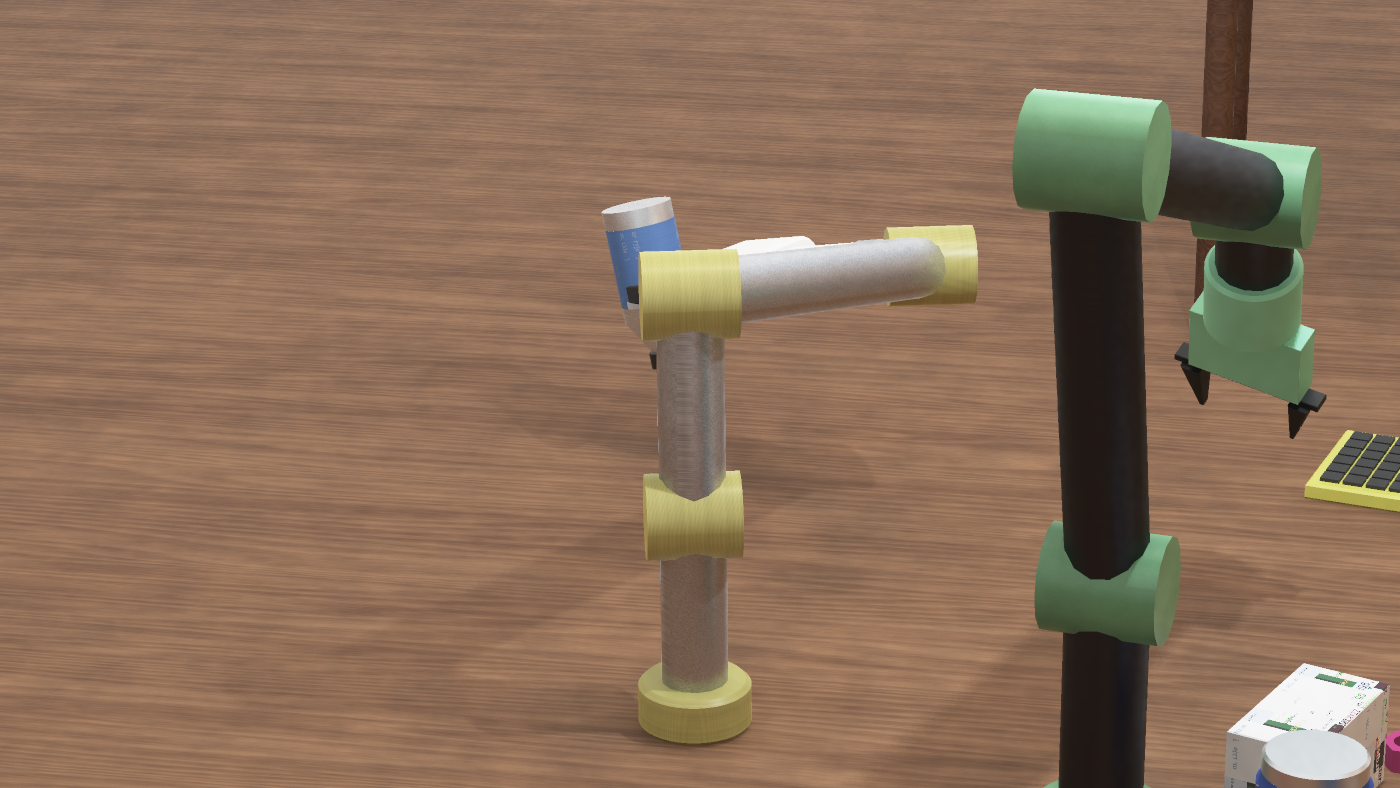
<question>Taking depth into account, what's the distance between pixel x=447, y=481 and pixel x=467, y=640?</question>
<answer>0.31 metres</answer>
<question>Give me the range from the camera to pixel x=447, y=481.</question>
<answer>2.93 metres</answer>
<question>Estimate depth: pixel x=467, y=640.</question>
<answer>2.64 metres</answer>
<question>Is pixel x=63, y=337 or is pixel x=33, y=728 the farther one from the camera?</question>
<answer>pixel x=63, y=337</answer>
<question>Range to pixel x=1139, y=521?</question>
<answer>2.20 metres</answer>
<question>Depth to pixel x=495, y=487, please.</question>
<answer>2.92 metres</answer>
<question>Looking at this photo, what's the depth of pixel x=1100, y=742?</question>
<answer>2.27 metres</answer>
